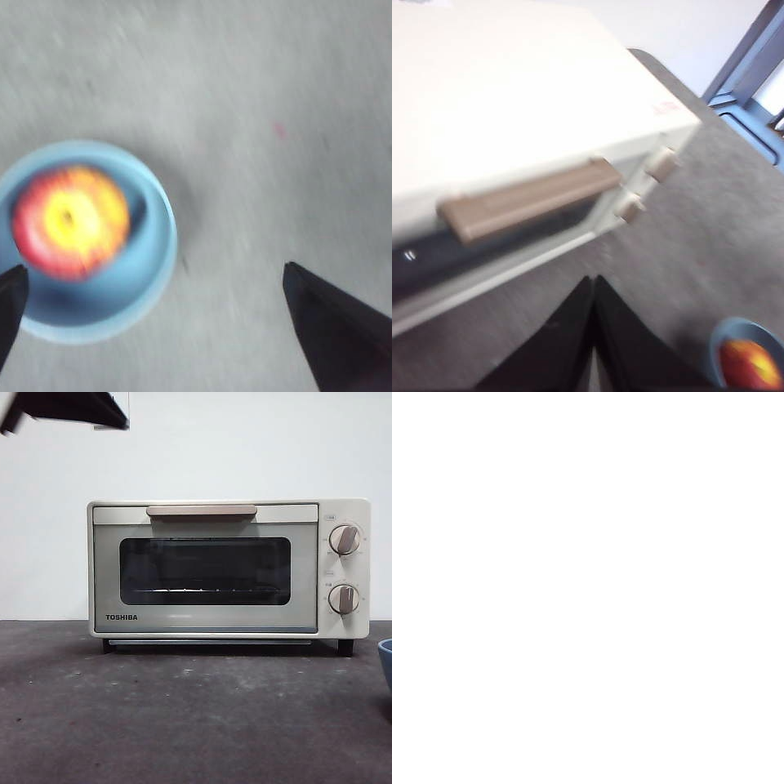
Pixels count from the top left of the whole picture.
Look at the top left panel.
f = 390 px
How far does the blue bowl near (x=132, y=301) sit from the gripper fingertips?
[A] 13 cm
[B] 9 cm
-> A
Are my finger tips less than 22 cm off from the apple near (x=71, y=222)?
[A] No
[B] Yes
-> B
